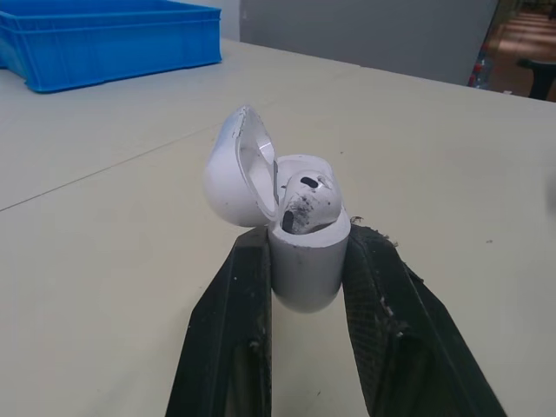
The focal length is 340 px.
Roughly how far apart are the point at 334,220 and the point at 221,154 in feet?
0.097

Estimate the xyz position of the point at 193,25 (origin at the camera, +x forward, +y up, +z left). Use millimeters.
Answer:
(507, 274, 129)

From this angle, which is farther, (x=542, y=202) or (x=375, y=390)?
(x=542, y=202)

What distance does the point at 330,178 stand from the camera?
82mm

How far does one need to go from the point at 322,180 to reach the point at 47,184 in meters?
0.246

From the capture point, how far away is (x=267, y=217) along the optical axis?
0.249 ft

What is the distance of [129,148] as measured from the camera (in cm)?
29.9

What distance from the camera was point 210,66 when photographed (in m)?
0.559

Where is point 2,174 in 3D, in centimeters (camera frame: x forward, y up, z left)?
(25.4, 2.6, 20.9)

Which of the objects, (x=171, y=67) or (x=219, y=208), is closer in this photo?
(x=219, y=208)

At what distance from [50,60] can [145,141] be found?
7.96 inches

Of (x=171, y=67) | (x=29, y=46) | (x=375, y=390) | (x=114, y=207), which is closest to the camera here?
(x=375, y=390)

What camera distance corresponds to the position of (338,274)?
8.3 cm

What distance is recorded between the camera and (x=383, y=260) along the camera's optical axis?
7.1 centimetres

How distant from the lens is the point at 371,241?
0.077m

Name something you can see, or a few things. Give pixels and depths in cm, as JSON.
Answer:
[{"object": "earbud case", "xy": [304, 274], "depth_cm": 7.8}]

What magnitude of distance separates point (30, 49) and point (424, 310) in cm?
48.2

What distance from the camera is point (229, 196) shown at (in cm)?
7.5
